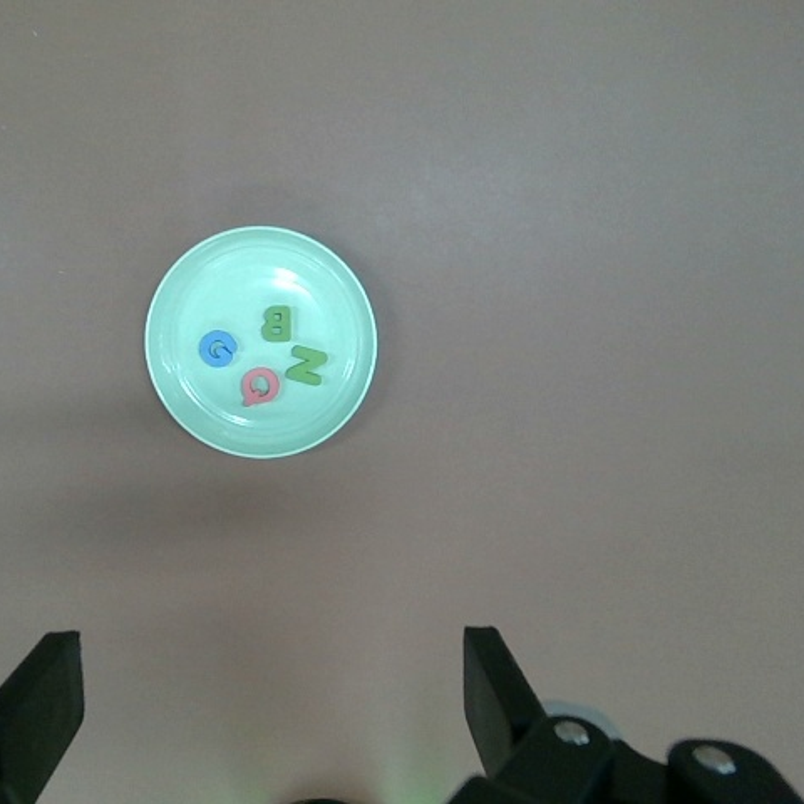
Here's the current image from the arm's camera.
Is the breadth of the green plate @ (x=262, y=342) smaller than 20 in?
Yes.
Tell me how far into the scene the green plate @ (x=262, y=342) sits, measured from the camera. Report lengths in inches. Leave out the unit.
22.7
